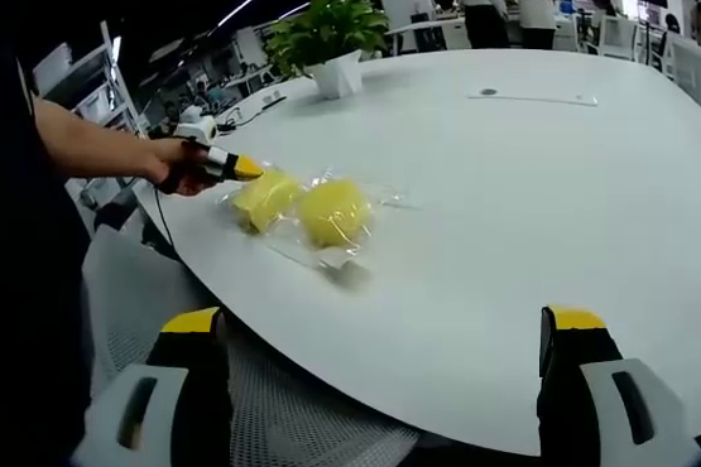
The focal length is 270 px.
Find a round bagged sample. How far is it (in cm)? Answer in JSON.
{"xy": [335, 210], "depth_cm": 28.0}
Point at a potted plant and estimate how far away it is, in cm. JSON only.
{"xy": [318, 43], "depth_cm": 64.8}
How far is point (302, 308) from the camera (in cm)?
23.9
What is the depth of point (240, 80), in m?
4.65
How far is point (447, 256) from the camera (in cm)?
24.6
